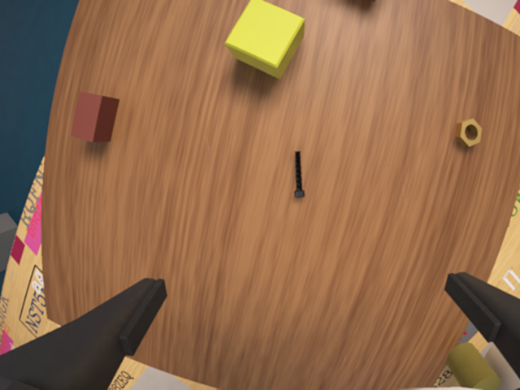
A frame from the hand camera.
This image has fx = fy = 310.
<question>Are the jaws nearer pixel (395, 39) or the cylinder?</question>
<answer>It's pixel (395, 39) that's closer.</answer>
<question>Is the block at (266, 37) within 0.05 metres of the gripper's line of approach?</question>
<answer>No.</answer>
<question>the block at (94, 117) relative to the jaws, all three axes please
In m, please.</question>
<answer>Estimate: 0.151 metres to the left, 0.059 metres up and 0.127 metres forward.</answer>
